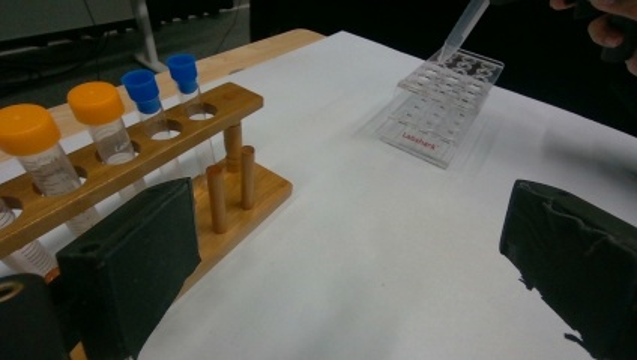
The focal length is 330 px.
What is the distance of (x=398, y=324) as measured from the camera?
8.55 inches

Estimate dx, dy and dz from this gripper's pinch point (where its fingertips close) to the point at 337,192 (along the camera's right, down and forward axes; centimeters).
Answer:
(0.8, 0.4, 19.0)

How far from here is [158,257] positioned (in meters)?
0.071

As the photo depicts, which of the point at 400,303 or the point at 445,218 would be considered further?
the point at 445,218

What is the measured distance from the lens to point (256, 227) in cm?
26.1

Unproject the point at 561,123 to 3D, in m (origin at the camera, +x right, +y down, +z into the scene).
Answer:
(0.344, -0.081, 0.458)

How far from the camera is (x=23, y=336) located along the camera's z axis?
0.046 meters

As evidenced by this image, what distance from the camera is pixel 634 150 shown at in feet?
1.395

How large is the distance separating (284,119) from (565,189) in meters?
0.318

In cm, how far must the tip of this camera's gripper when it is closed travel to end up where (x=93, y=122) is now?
12.4

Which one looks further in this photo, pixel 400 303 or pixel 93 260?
pixel 400 303

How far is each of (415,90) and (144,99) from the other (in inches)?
9.60

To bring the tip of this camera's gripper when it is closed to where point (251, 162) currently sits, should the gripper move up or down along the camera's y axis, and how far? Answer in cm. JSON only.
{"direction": "up", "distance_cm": 2.0}

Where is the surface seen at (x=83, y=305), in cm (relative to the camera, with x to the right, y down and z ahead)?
(-4.2, 2.3, 5.8)

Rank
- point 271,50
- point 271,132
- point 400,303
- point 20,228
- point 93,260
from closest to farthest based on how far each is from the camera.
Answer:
point 93,260
point 20,228
point 400,303
point 271,132
point 271,50

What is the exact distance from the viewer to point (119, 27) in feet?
6.326

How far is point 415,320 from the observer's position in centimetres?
22.1

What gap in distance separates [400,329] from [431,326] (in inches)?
0.89

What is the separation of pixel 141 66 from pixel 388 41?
130.1 cm

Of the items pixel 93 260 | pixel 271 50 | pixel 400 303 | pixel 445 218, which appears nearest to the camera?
pixel 93 260

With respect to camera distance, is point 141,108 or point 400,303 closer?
point 141,108

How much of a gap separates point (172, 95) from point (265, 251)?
0.291 meters

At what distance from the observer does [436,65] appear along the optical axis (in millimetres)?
374

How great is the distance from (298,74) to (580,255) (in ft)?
1.484

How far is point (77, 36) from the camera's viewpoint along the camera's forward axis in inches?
70.30

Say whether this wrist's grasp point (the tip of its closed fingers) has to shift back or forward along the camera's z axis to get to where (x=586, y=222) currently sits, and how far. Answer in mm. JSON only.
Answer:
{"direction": "back", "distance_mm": 49}

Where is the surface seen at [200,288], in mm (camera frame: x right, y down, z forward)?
(-79, 73, 219)
